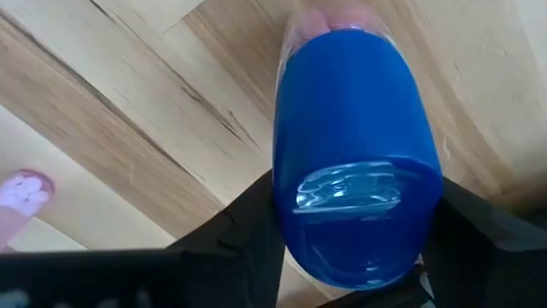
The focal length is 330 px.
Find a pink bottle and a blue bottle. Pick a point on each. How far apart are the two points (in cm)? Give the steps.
Pink bottle: at (13, 203), depth ≈ 19.5 cm
Blue bottle: at (357, 172), depth ≈ 7.0 cm
Offset across the image ≈ 19.3 cm
Depth offset = 19.5 − 7.0 = 12.5 cm
Total distance = √(offset across the image² + depth offset²) = √(19.3² + 12.5²) = 23.0 cm
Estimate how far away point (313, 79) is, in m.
0.086
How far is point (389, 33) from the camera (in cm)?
15.4
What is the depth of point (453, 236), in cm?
7.2
